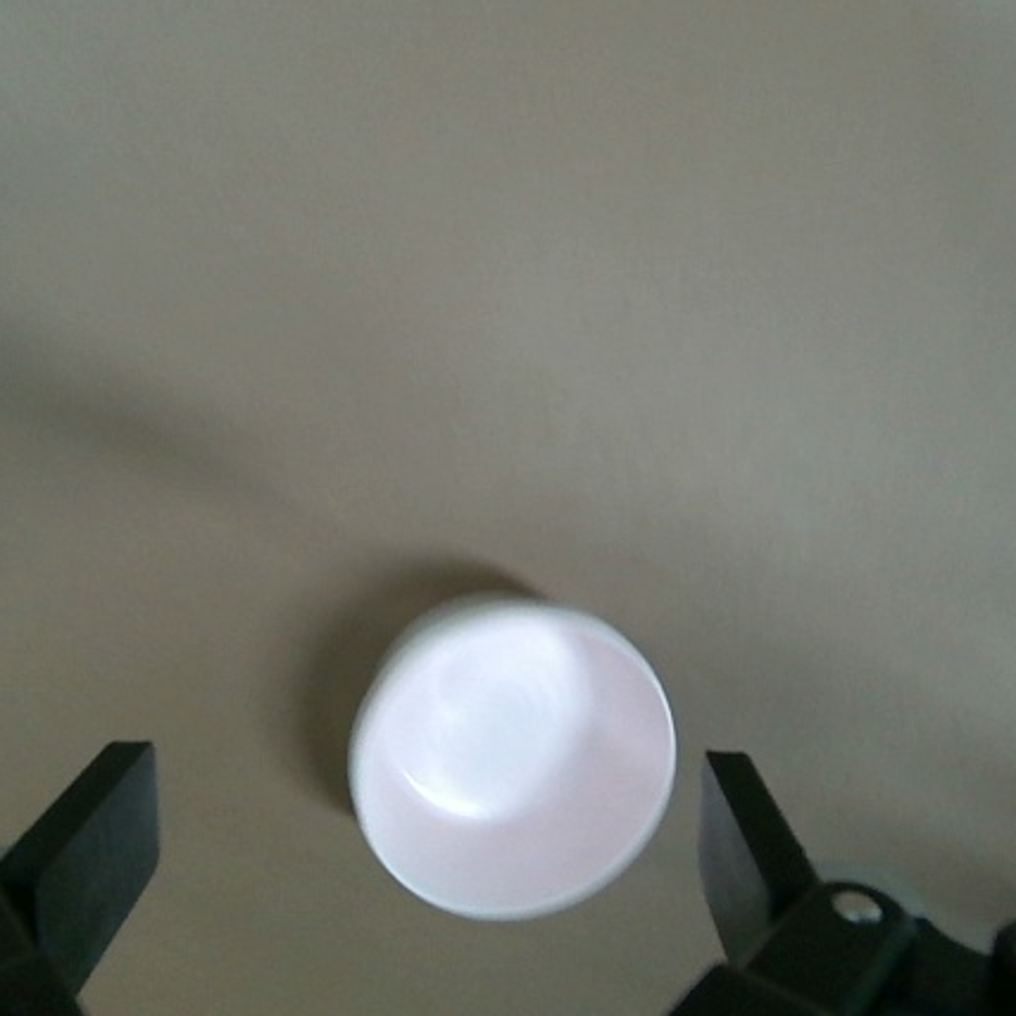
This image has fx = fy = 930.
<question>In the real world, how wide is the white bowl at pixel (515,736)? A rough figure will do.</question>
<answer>12 centimetres</answer>
